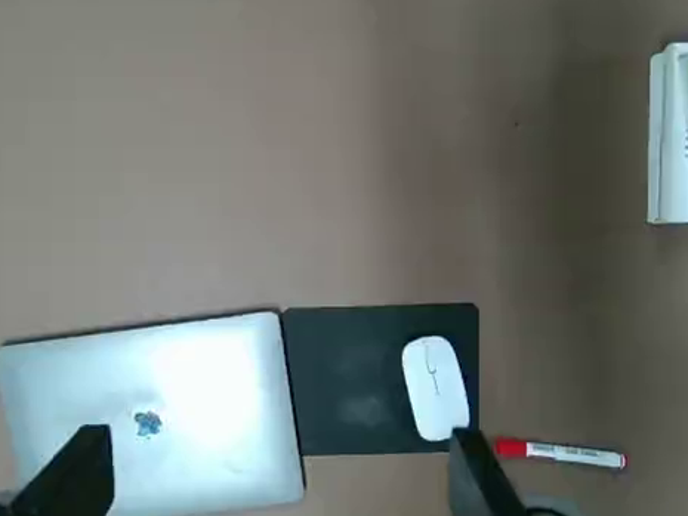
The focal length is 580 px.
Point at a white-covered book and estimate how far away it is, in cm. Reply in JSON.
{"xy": [673, 154], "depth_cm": 55.6}
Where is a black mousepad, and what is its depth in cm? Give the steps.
Position in the image: (351, 389)
Opposite edges: (379, 307), (384, 453)
Span in pixels = √((384 − 379)² + (453 − 307)²) = 146 px
Physical span ≈ 16.1 cm
Distance from the camera = focal length × physical span ÷ span in pixels = 580 × 16.1 ÷ 146 = 64.0 cm
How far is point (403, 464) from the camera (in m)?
0.624
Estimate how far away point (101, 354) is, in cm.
60.2
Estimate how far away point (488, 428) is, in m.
0.620
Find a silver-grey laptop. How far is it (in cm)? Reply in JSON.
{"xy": [173, 405], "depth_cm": 60.7}
